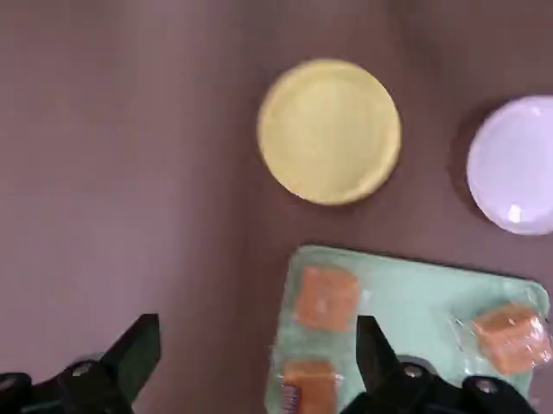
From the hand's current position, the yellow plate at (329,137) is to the right.
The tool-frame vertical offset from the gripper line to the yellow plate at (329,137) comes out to 11 centimeters up.
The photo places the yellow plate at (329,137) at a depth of 45 centimeters.
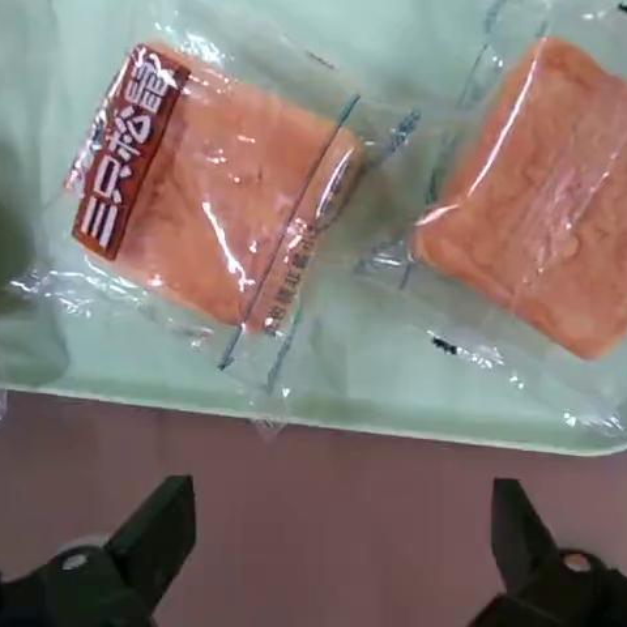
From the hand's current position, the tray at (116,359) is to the left.
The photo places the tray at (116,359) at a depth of 22 centimeters.
